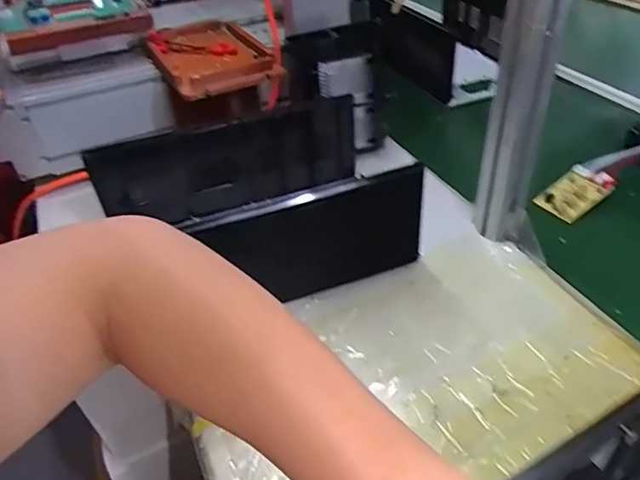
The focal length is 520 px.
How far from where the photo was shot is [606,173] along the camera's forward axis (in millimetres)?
698

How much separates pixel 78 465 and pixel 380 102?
970mm

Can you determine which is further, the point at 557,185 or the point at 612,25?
the point at 612,25

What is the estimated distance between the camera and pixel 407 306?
1.866ft

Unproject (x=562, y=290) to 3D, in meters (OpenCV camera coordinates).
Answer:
(0.267, 0.056, 0.574)

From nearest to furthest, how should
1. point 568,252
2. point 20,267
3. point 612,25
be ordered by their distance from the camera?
point 20,267 → point 568,252 → point 612,25

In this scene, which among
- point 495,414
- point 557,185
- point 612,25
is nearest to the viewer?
point 495,414

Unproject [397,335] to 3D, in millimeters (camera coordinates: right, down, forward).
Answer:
(81, 99, 541)

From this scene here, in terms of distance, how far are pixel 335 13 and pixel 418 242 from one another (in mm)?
436

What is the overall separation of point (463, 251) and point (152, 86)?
0.485 m

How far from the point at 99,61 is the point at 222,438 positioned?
0.610 meters

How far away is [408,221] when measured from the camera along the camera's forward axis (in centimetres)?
57.0

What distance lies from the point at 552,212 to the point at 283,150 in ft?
1.206

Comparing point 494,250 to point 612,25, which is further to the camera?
point 612,25

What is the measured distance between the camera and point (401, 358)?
20.43 inches

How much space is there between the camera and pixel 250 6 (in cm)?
101.8

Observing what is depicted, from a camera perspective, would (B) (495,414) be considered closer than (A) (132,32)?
Yes

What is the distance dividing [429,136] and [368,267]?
33.9 centimetres

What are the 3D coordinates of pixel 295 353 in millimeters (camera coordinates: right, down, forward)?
(-12, 55, 253)

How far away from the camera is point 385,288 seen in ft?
1.922

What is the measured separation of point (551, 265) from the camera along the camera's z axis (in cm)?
61.2

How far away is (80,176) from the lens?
0.773m

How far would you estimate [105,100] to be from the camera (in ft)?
2.459
